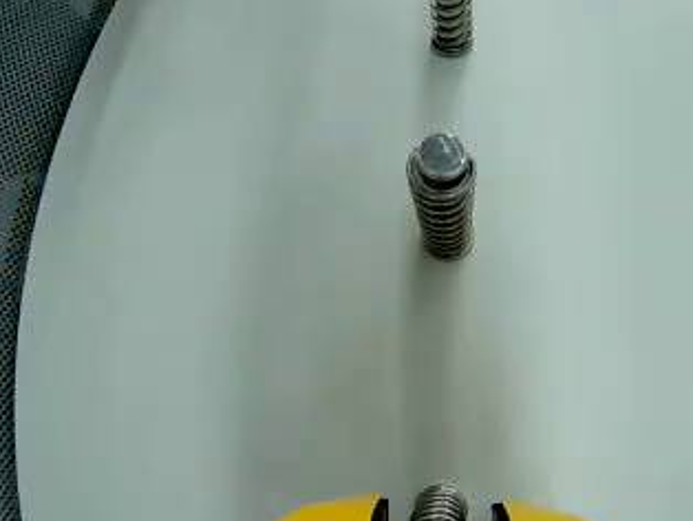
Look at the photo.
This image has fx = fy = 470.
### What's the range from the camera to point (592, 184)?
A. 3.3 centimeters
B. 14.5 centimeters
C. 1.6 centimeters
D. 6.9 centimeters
B

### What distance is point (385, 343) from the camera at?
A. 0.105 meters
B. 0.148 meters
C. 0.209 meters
B

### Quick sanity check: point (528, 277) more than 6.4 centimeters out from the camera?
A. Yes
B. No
A

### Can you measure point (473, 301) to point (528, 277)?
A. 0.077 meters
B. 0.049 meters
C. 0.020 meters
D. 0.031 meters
C

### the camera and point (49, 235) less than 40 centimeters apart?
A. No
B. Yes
B

